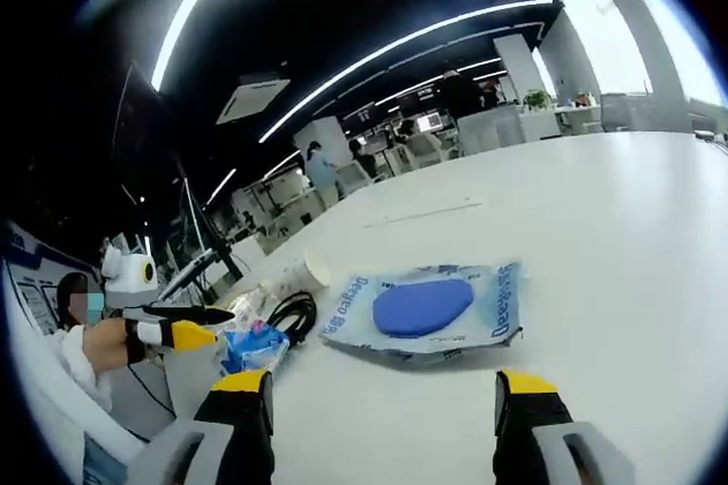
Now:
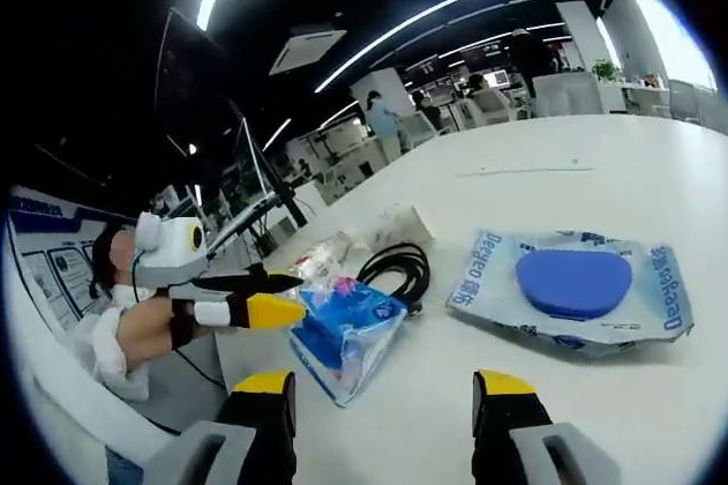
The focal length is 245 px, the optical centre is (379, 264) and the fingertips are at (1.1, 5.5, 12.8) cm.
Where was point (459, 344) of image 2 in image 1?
[326, 364]
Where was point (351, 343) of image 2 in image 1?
[247, 362]
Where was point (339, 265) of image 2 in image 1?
[257, 312]
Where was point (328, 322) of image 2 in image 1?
[237, 352]
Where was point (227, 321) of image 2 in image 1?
[160, 341]
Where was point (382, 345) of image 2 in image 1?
[271, 368]
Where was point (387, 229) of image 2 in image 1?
[287, 280]
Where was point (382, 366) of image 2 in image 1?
[274, 385]
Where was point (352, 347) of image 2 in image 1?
[249, 365]
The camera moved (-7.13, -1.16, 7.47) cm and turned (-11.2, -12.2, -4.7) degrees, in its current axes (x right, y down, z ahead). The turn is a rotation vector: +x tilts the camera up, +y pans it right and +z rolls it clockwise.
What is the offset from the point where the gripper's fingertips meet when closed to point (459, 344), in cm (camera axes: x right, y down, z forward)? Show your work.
In image 1: (326, 364)
Lens distortion: too large to triangulate
Estimated depth: about 17.8 cm
Right of the camera: about 6.4 cm
Down from the camera: about 6.3 cm
Offset = (right, down, depth) - fingertips = (6.4, 6.3, 17.8) - (1.1, 5.5, 12.8) = (5.3, 0.8, 5.0) cm
Would closing now pinch that exact spot? no
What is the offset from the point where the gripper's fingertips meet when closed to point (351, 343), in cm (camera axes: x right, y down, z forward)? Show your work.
In image 1: (247, 362)
Lens distortion: too large to triangulate
Estimated depth: about 17.7 cm
Right of the camera: about -2.1 cm
Down from the camera: about 6.0 cm
Offset = (right, down, depth) - fingertips = (-2.1, 6.0, 17.7) - (1.1, 5.5, 12.8) = (-3.2, 0.5, 4.9) cm
Would closing now pinch that exact spot? no
